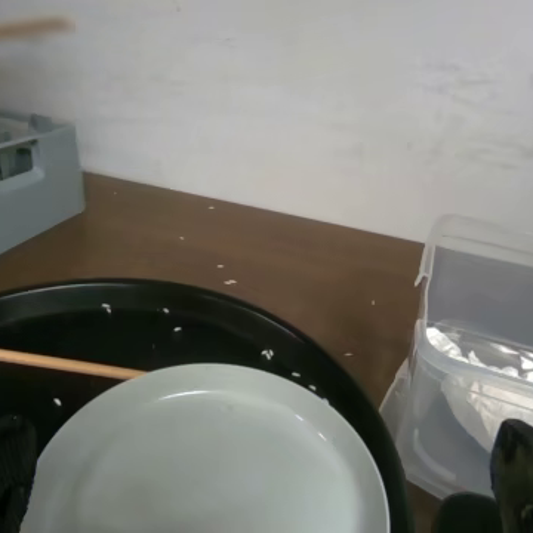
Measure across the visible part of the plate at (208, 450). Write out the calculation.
Physical size ≈ 17.9 cm
Opposite edges: (46, 448), (366, 448)
Size in the image = 366 − 46 = 320 px
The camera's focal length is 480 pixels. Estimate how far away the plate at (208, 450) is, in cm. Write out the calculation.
Depth = focal length × physical size / size in the image = 480 × 17.9 / 320 = 26.9 cm
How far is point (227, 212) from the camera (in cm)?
62.9
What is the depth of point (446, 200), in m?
0.58
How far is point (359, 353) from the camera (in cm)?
40.1
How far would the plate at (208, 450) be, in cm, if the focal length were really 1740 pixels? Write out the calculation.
Depth = focal length × physical size / size in the image = 1740 × 17.9 / 320 = 97.3 cm
